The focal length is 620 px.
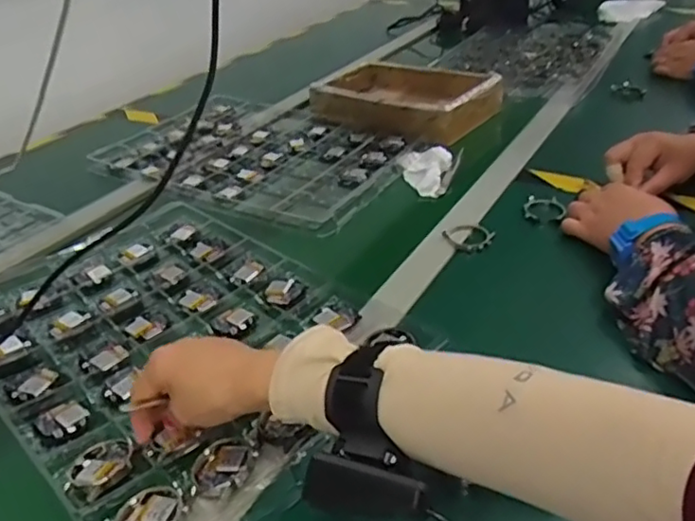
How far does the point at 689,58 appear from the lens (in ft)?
3.436

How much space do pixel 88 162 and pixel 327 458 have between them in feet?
2.380

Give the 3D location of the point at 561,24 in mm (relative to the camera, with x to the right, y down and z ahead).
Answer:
(557, -613, 1607)

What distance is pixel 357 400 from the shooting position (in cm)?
34.0

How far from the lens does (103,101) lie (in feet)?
5.365

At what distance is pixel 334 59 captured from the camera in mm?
1462

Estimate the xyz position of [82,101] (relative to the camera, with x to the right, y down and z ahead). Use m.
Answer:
(-0.698, -0.419, 1.633)

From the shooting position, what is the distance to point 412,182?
81.8 cm

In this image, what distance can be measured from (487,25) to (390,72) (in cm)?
41.4

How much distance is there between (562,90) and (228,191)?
588mm

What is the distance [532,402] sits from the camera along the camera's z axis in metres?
0.287

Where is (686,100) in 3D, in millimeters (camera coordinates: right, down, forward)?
(553, -260, 1010)

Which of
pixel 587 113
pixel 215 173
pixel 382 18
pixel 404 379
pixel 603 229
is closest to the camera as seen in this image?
pixel 404 379

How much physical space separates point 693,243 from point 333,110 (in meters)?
0.604

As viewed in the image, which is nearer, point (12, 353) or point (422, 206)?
point (12, 353)

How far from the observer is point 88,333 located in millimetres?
591

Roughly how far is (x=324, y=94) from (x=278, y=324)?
0.526 metres

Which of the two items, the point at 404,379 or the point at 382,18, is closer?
the point at 404,379

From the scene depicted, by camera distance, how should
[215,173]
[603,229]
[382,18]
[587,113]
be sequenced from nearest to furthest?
[603,229], [215,173], [587,113], [382,18]

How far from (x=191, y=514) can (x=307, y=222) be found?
15.80 inches

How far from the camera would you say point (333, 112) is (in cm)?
99.5

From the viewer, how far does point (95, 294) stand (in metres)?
0.648

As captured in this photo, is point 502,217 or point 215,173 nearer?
point 502,217
